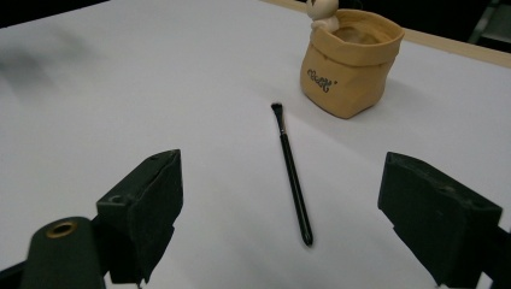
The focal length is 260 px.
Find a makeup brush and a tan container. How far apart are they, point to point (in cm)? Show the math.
Makeup brush: at (277, 107), depth ≈ 27.1 cm
Tan container: at (350, 55), depth ≈ 21.3 cm
Difference in the image plane ≈ 6.4 cm
Depth difference = 27.1 − 21.3 = 5.8 cm
Distance = √(difference in the image plane² + depth difference²) = √(6.4² + 5.8²) = 8.6 cm
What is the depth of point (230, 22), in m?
0.44
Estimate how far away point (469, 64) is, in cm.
31.9
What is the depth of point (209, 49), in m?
0.37
